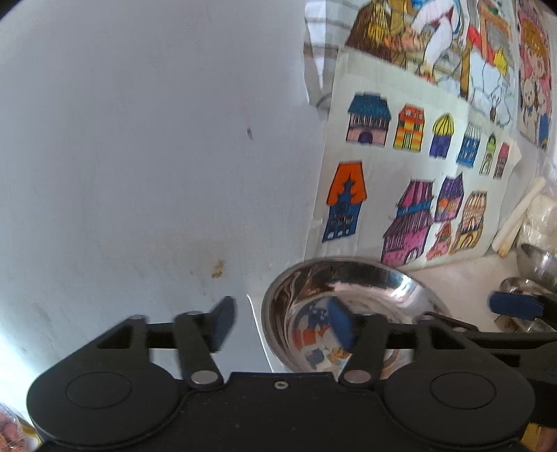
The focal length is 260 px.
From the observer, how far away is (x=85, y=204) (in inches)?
6.80

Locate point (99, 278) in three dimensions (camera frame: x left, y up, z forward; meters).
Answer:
(0.175, -0.037, 0.204)

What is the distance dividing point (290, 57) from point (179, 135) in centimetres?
10.6

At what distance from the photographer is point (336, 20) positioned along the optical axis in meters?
0.155

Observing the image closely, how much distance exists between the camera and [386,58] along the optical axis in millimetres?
183

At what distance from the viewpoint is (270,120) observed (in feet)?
0.619

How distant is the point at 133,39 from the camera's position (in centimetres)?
12.7

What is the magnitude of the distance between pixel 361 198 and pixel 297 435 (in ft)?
0.756

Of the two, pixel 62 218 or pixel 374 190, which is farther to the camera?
pixel 374 190

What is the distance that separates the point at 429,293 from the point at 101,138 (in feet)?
0.986

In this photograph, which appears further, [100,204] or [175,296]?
[175,296]

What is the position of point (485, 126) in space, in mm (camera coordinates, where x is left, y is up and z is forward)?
(-281, 156, 249)

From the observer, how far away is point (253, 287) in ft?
0.839

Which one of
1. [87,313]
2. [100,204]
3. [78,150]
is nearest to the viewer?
[78,150]

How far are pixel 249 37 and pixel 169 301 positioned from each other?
0.246 m

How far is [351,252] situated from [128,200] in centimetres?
22.2

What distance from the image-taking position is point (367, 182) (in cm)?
23.8

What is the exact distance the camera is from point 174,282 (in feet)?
0.752

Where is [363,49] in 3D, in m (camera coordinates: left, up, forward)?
(-0.072, 0.167, 0.175)

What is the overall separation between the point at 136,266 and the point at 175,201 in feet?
0.241

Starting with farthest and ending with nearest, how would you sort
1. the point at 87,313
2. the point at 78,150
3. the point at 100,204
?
the point at 87,313, the point at 100,204, the point at 78,150

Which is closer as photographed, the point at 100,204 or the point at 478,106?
the point at 100,204

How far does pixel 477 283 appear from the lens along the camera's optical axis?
29.1 cm
